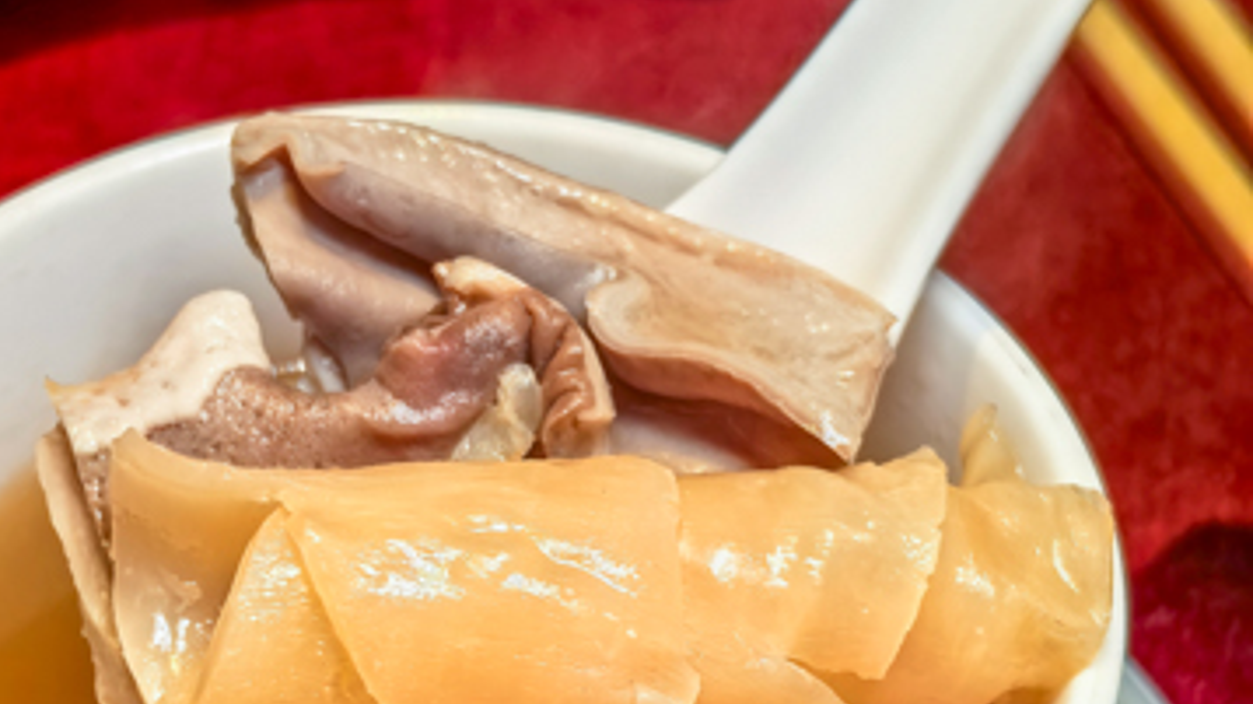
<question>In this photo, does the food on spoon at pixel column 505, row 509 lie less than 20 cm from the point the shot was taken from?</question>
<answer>no</answer>
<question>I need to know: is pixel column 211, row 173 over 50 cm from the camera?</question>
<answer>no</answer>
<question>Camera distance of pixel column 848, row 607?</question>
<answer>24.9 cm</answer>
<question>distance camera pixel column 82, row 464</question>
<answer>27.4 cm</answer>
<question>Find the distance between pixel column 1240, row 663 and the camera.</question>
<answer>33.1 cm</answer>
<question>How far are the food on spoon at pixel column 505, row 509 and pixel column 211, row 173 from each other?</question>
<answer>5.9 cm</answer>
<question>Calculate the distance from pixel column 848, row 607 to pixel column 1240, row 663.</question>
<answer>9.8 cm</answer>
